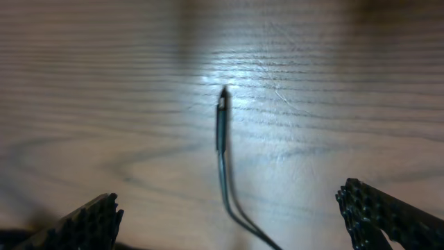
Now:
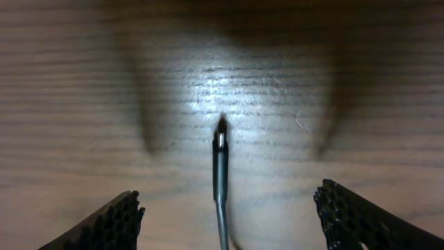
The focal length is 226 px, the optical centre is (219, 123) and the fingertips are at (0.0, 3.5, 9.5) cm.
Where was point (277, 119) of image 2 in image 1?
[263, 90]
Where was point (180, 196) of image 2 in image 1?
[186, 152]
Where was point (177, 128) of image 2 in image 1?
[191, 95]
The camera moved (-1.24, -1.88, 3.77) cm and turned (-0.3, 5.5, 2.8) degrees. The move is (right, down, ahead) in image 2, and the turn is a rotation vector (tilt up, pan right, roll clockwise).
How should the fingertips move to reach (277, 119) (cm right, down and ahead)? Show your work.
In image 1: (263, 90)
Lens distortion: small
With the camera's turn undone = (263, 90) rotated by (0.3, -5.5, -2.8) degrees = (239, 88)
Disparity in x = 239 - 277 = -38 px
Pixels from centre = 239 - 219 = 20 px
Depth = (focal length * move right - pixels from centre * move ahead) / disparity = (226 * (-1.24) - 20 * 3.77) / (-38) = (-280.24 - 75.4) / (-38) = -355.64 / (-38) = 9.4 cm
Right of the camera = (x - centre x) * depth / focal length = (277 - 219) * 9.4 / 226 = 2.4 cm
Down from the camera = (y - centre y) * depth / focal length = (119 - 123) * 9.4 / 226 = -0.2 cm
From the fingertips = (right, down, depth) - fingertips = (2.4, -0.2, 9.4) - (0.0, 3.5, 9.5) = (2.4, -3.7, -0.1) cm
Is that point where the fingertips would close? no
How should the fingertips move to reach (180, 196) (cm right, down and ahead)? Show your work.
In image 1: (186, 152)
Lens distortion: small
With the camera's turn undone = (186, 152) rotated by (0.3, -5.5, -2.8) degrees = (165, 153)
Disparity in y = 153 - 196 = -43 px
Pixels from centre = 153 - 123 = 30 px
Depth = (focal length * move down - pixels from centre * move ahead) / disparity = (226 * (-1.88) - 30 * 3.77) / (-43) = (-424.88 - 113.1) / (-43) = -537.98 / (-43) = 12.5 cm
Right of the camera = (x - centre x) * depth / focal length = (180 - 219) * 12.5 / 226 = -2.2 cm
Down from the camera = (y - centre y) * depth / focal length = (196 - 123) * 12.5 / 226 = 4.0 cm
From the fingertips = (right, down, depth) - fingertips = (-2.2, 4.0, 12.5) - (0.0, 3.5, 9.5) = (-2.2, 0.5, 3.0) cm
Is that point where the fingertips would close? no
